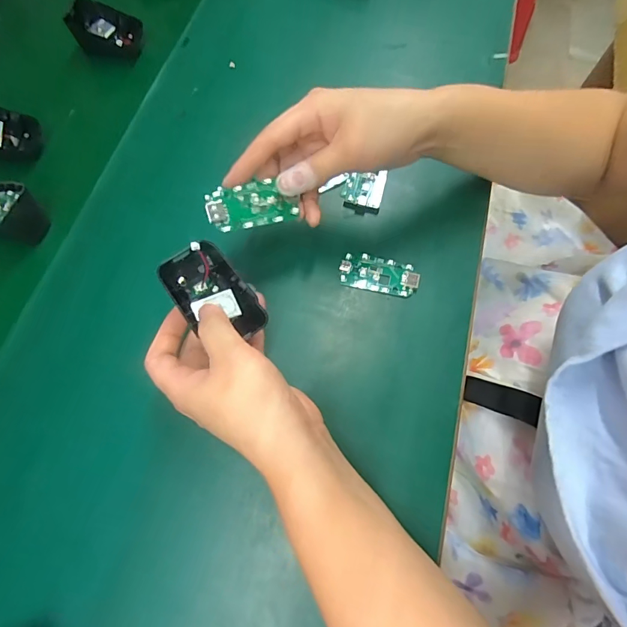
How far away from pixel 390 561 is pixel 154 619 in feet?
0.523

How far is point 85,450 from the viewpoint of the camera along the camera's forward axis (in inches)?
11.71

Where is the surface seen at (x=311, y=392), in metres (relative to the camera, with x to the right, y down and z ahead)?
(-0.001, 0.057, 0.300)

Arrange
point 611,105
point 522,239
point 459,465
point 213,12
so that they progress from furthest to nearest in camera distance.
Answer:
point 522,239, point 213,12, point 459,465, point 611,105

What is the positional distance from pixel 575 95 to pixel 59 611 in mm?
503

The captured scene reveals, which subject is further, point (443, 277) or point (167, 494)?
point (443, 277)

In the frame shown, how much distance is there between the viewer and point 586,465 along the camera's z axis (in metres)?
0.200

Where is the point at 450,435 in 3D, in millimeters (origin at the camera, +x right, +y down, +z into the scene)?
(96, 85, 287)

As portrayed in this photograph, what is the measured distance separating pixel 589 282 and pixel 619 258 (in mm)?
21

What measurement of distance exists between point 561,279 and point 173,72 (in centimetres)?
42.4

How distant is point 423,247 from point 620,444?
8.00 inches

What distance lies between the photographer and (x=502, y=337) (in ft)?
1.212

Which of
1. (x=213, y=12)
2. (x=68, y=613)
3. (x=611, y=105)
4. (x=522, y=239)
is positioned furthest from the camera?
(x=522, y=239)

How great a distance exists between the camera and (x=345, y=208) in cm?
37.1

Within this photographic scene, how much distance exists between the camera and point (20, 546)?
0.882 feet

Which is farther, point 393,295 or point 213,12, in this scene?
point 213,12

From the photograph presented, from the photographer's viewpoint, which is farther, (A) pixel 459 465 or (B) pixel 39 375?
(A) pixel 459 465

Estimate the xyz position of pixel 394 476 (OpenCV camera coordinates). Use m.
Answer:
(0.055, 0.110, 0.278)

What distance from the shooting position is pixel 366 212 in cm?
36.8

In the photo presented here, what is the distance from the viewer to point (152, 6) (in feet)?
1.672

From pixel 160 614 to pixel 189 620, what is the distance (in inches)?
0.72

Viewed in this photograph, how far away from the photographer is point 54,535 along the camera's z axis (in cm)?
27.1

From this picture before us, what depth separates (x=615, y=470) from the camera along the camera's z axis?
0.626 ft
